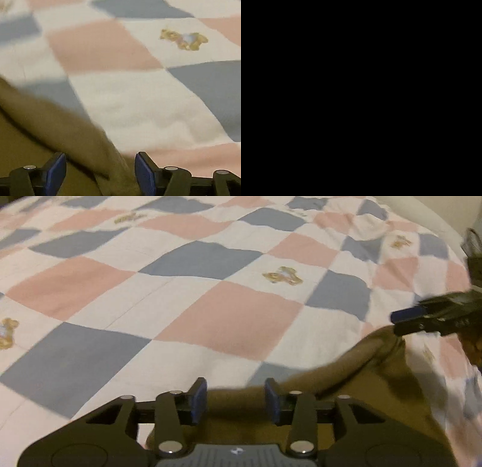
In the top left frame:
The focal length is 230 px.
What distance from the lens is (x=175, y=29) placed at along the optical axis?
1.187ft

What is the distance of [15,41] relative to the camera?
42.6 centimetres

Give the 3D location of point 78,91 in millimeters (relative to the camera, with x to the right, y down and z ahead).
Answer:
(-57, -8, 311)

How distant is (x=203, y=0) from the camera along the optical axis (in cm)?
41.6

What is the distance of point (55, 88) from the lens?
32.1 centimetres

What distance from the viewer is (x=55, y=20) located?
44.4 cm

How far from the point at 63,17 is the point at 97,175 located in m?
0.35

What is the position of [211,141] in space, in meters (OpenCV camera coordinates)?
(0.098, 0.045, 0.235)

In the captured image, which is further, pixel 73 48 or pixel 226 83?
pixel 73 48

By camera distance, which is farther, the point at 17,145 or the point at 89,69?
the point at 89,69

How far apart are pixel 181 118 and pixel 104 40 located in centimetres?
18.2

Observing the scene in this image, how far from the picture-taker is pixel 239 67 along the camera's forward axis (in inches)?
11.27

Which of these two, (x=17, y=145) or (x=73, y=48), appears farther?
(x=73, y=48)

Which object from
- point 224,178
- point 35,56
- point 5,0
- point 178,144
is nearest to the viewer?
point 224,178

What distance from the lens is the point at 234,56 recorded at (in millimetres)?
302

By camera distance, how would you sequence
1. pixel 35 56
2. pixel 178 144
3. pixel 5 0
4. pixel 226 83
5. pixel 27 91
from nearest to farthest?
pixel 178 144
pixel 226 83
pixel 27 91
pixel 35 56
pixel 5 0

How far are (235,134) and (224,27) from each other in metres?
0.20

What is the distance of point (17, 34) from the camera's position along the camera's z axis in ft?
1.45

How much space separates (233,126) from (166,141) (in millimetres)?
80

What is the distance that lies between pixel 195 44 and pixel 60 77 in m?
0.21

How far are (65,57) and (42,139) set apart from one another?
16.5 centimetres

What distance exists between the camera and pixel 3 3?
0.55m

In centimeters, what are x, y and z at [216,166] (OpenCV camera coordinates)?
(9.9, 6.8, 21.7)
